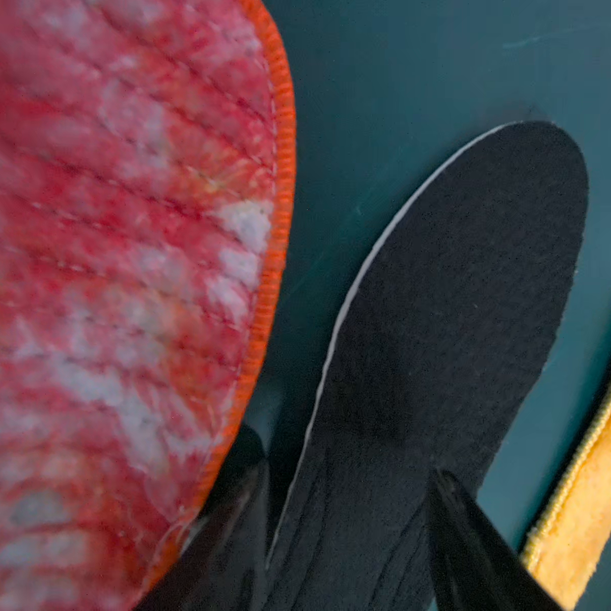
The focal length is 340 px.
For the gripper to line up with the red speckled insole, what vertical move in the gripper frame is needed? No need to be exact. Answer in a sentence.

In the gripper's frame, the red speckled insole's up/down displacement from the approach line is 9cm up.

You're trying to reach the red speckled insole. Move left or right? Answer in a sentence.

To reach the red speckled insole, the hand has to go left.

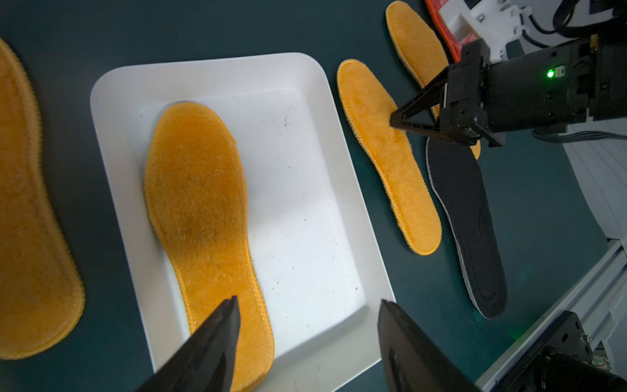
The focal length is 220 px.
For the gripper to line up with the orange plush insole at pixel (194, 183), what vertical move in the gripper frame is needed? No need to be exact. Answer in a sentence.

In the gripper's frame, the orange plush insole at pixel (194, 183)'s up/down displacement from the approach line is 1cm up.

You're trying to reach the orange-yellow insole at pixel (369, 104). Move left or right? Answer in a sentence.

To reach the orange-yellow insole at pixel (369, 104), the hand has to go right.

